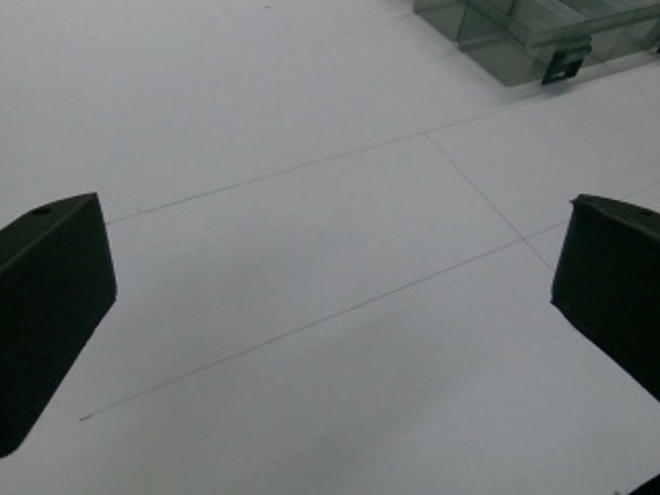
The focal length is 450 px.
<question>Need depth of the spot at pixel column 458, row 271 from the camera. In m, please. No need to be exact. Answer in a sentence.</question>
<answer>The estimated depth of the spot at pixel column 458, row 271 from the camera is 0.22m.</answer>
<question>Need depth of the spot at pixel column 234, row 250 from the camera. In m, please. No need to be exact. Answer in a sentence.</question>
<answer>The estimated depth of the spot at pixel column 234, row 250 from the camera is 0.22m.</answer>
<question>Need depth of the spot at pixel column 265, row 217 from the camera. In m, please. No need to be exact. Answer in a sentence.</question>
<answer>The estimated depth of the spot at pixel column 265, row 217 from the camera is 0.23m.</answer>
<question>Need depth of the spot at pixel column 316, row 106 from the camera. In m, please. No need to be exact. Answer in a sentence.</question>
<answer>The estimated depth of the spot at pixel column 316, row 106 from the camera is 0.29m.</answer>
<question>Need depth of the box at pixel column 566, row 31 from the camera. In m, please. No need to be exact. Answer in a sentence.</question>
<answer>The estimated depth of the box at pixel column 566, row 31 from the camera is 0.30m.</answer>
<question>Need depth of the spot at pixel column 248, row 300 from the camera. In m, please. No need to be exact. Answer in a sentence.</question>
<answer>The estimated depth of the spot at pixel column 248, row 300 from the camera is 0.20m.</answer>
